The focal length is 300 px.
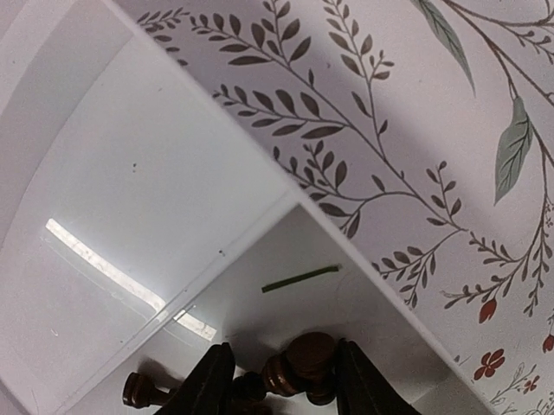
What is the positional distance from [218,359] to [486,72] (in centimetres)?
13.3

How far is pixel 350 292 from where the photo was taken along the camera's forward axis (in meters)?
0.091

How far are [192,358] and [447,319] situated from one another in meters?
0.096

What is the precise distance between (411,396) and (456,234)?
7.0 cm

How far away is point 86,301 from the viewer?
0.325 feet

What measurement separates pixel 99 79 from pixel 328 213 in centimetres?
9.2

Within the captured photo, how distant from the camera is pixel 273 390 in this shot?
0.086 m

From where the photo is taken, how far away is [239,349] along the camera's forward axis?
0.315ft

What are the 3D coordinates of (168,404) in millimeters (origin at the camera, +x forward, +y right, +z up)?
(58, -27, -49)

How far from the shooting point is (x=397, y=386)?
0.095 meters

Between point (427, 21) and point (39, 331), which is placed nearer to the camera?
point (427, 21)

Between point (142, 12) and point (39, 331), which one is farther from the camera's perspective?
point (39, 331)

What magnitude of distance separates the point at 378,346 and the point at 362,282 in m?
0.027

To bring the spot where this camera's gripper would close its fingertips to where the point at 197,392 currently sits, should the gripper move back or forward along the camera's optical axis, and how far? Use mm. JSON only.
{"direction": "back", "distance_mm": 29}

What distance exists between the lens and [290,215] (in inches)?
3.47

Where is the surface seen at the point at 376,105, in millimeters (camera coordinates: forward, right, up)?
(84, 30, 31)

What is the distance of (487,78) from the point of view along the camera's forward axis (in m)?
0.079

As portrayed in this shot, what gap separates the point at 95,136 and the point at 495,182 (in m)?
0.142

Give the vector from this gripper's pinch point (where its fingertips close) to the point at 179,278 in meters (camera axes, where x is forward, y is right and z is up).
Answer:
(0.000, -0.035, 0.028)

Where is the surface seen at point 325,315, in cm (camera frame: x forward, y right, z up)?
(9.2, 1.5, -3.6)

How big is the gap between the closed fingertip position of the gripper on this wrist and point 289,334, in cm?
0.9

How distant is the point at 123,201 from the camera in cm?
9.2

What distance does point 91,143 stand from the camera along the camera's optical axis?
0.090 metres

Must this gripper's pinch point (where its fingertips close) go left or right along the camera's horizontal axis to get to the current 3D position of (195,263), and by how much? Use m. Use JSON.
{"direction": "left", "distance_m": 0.028}
